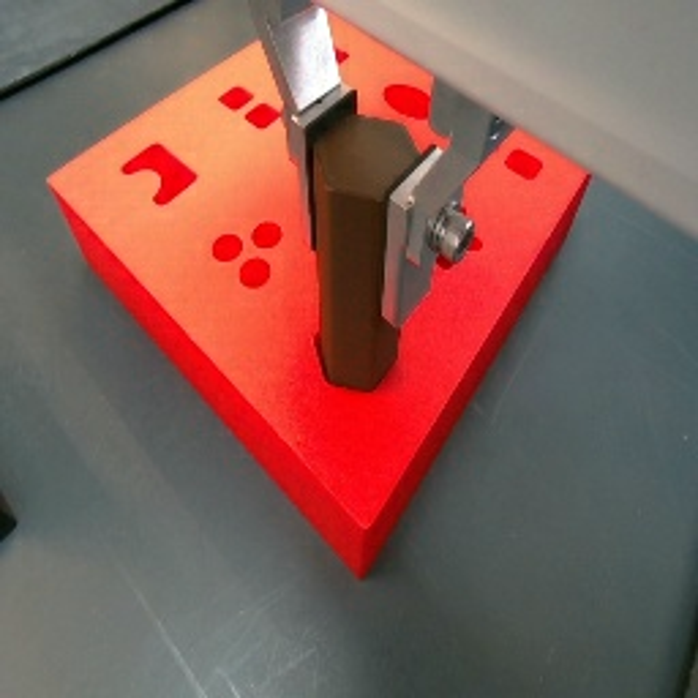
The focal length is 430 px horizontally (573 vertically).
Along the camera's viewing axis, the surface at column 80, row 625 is 17.9 centimetres out.
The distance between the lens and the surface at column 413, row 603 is 18.4 centimetres.
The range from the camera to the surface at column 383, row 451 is 16.2 centimetres.
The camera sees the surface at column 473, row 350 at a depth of 18.4 centimetres.
